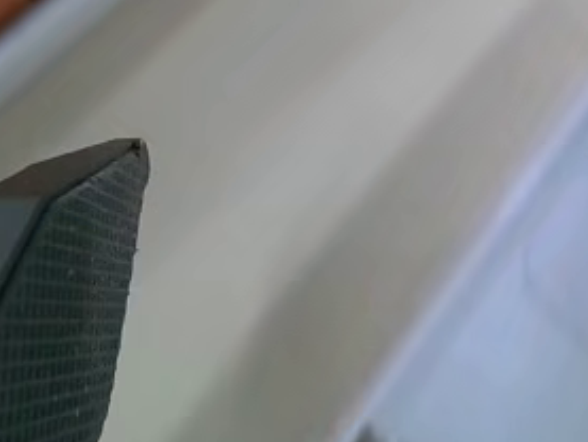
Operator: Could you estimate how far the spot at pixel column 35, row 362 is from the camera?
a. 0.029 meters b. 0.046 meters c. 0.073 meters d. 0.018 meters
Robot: c. 0.073 meters
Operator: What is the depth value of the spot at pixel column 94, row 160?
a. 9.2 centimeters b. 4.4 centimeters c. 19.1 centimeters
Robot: a. 9.2 centimeters
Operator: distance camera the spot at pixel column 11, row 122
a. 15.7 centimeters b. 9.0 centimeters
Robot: a. 15.7 centimeters
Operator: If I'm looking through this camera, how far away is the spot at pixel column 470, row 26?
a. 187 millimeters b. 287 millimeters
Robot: a. 187 millimeters
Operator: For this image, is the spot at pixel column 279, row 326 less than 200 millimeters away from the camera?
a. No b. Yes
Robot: b. Yes
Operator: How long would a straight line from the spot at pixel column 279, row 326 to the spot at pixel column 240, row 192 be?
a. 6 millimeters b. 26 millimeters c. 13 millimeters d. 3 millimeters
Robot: b. 26 millimeters
